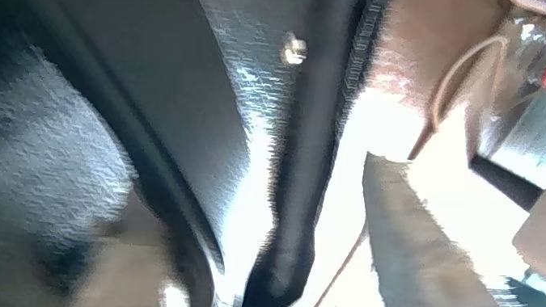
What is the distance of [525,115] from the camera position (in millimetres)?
973

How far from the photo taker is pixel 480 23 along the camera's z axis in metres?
0.662

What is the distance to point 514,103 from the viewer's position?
2.995ft

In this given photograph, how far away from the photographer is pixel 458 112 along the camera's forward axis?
0.762 metres

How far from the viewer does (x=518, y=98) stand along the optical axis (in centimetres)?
92.2

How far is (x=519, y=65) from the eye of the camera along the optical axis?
0.805m

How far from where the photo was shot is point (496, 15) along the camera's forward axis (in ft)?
2.245
